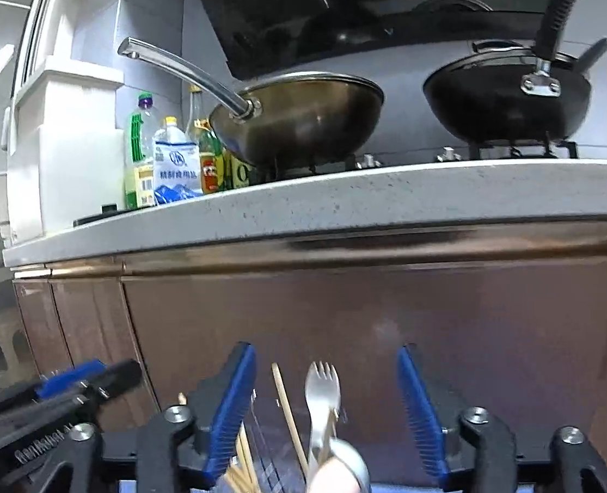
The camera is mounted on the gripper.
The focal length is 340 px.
If I'm looking through this camera, how far away is the surface at (383, 159)? Use metres. Just the number.
0.807

If I'm looking through this camera, how far away is the surface at (60, 358)? Use metres. Just the number.
0.541

If I'm looking through this camera, how far away is the surface at (288, 56)? Use metres. Just the number.
0.797

If I'm looking through this camera, how far away is the surface at (560, 277)? Use metres. Just the number.
0.219

If I'm looking through this camera, how far away is the surface at (323, 65)? Use metres. Just the number.
0.818

If I'm looking through this camera, how far away is the surface at (262, 219)? Use metres. Just the number.
0.299

Q: distance between the surface at (383, 159) and the surface at (323, 65)? Use metres. Just the number.
0.313

How much distance separates the camera from the surface at (265, 326)? Use metres. Just the number.
0.326

